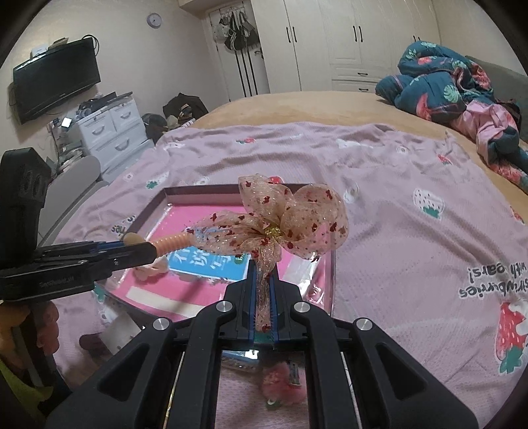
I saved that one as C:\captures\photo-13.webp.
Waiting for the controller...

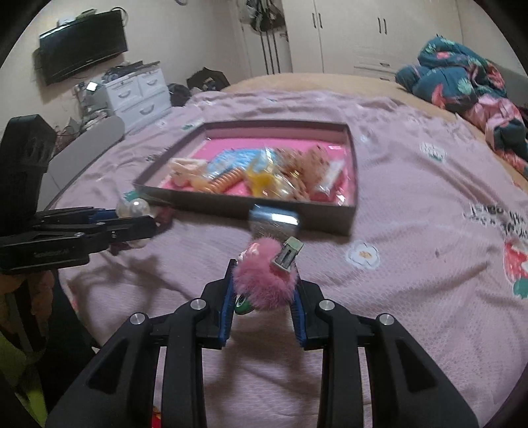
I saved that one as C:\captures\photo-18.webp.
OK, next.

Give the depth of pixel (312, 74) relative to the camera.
48.1 inches
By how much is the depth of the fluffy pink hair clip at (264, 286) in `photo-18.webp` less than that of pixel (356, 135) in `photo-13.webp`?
14.3 inches
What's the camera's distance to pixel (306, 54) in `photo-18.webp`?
74.2 inches
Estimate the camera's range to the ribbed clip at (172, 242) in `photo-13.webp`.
6.5 inches
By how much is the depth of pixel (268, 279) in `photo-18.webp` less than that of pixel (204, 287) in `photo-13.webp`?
5.4 inches
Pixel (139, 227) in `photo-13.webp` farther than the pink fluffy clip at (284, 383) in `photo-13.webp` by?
7.4 inches
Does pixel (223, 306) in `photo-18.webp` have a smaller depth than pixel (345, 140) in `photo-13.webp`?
yes
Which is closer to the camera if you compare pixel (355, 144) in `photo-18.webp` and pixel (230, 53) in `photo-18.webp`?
pixel (355, 144) in `photo-18.webp`
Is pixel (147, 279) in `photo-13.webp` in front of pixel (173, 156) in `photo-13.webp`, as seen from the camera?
yes
